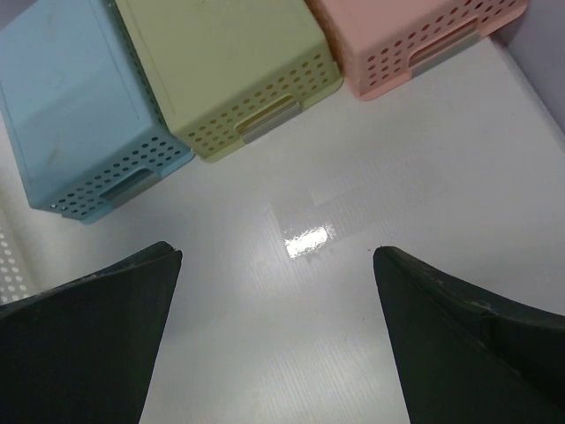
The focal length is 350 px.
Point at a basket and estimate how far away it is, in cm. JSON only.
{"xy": [93, 141], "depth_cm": 39.9}
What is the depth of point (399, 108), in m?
0.400
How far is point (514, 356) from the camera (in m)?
0.064
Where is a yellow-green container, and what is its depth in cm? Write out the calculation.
Pixel: (234, 66)
Opposite edges: (152, 86), (313, 16)
Apparent span = √((313 − 152)² + (86 − 16)²) = 176 px
True span ≈ 19.2 cm
Depth = focal length × true span / apparent span = 350 × 19.2 / 176 = 38.2 cm
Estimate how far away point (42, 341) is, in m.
0.063
